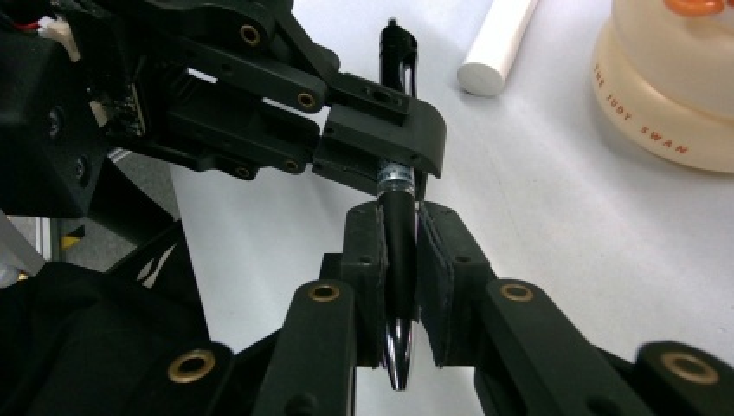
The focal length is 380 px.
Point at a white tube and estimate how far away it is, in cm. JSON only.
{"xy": [482, 73], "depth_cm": 18.9}
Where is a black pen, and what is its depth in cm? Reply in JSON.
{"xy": [399, 45], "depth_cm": 13.6}
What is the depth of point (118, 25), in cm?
9.5
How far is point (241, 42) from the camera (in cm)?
9.7
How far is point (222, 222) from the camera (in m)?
0.221
